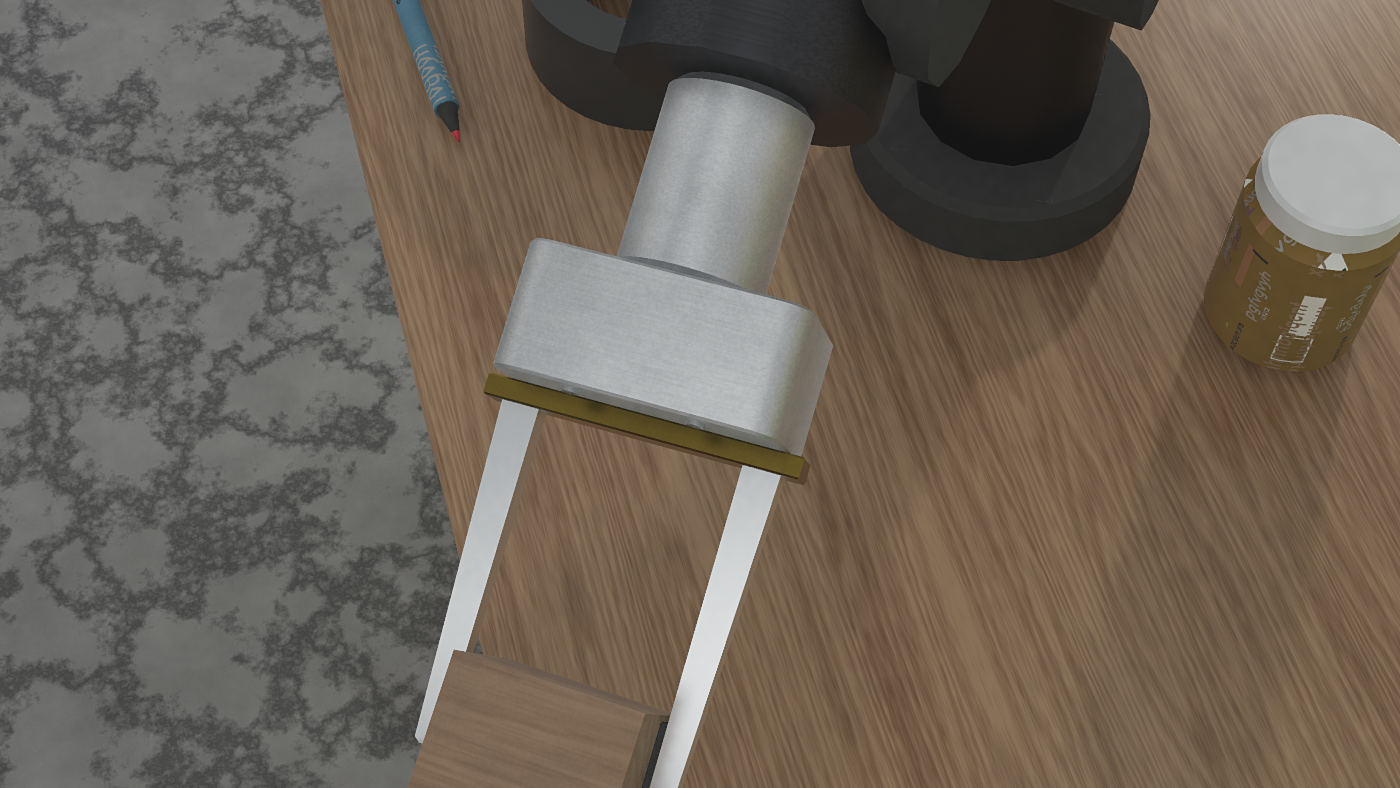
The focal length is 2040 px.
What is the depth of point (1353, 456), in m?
0.81
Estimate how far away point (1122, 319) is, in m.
0.85
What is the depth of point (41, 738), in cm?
143.5
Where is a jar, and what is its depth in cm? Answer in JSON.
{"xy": [1307, 243], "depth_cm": 76.7}
